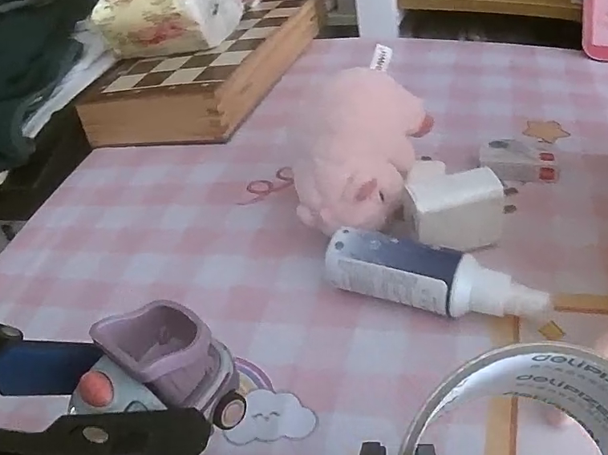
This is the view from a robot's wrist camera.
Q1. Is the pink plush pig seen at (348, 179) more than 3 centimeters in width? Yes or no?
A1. Yes.

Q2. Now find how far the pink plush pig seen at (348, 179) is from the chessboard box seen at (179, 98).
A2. 20.9 centimeters.

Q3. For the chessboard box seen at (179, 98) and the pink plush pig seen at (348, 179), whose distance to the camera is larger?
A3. The chessboard box.

